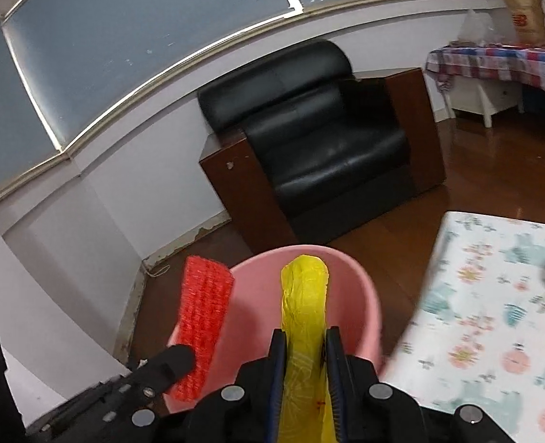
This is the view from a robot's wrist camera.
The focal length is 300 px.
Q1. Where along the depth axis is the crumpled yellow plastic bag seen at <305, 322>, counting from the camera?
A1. 11.3 centimetres

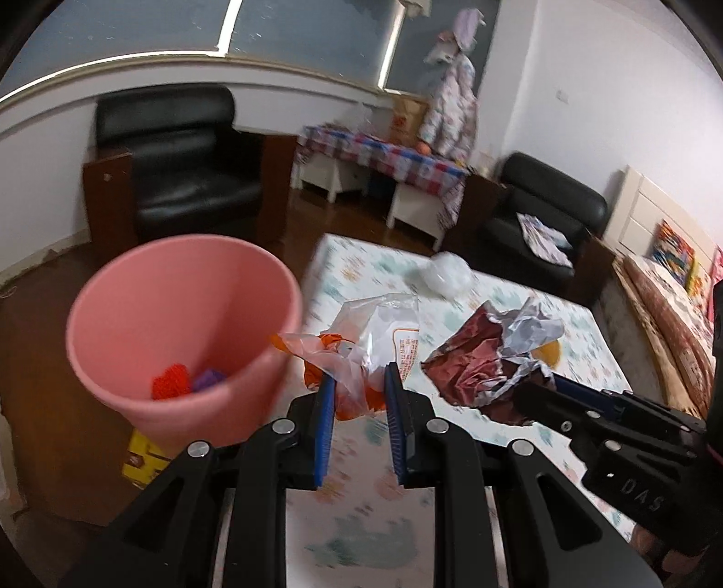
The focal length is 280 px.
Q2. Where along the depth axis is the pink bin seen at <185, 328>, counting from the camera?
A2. 31.9 centimetres

